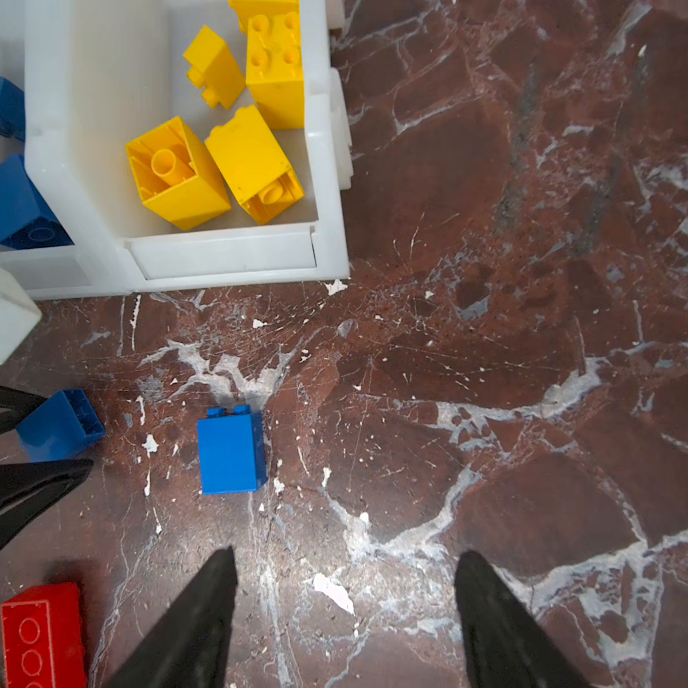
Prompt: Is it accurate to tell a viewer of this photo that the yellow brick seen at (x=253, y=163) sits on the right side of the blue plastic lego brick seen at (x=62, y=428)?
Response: yes

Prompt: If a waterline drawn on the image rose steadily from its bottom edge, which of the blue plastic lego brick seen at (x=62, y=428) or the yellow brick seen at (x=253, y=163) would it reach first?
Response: the blue plastic lego brick

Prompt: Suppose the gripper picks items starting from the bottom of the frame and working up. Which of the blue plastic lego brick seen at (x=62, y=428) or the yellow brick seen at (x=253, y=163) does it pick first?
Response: the blue plastic lego brick

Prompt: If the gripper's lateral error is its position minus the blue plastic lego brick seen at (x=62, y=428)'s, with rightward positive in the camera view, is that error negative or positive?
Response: positive

